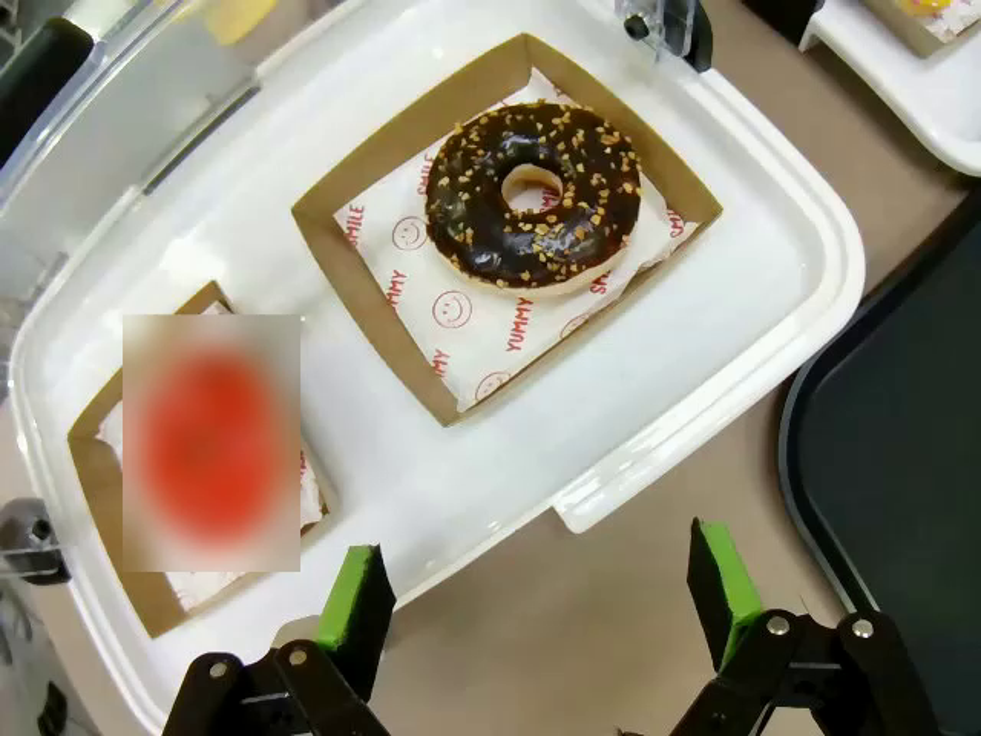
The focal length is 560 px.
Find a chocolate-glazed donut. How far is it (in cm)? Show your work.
Position in the image: (529, 253)
Opposite edges: (428, 198), (638, 198)
Size in the image = 638 - 428 = 210 px
Real size ≈ 8.7 cm
Depth = focal length × real size / size in the image = 560 × 8.7 / 210 = 23.2 cm
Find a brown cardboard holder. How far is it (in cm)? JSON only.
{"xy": [498, 72], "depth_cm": 24.0}
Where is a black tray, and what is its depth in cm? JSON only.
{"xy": [880, 425], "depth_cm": 20.9}
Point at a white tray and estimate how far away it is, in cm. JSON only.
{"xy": [761, 292], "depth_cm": 22.1}
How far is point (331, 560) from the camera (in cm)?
24.8
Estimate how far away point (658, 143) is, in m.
0.22
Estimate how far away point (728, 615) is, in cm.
10.0
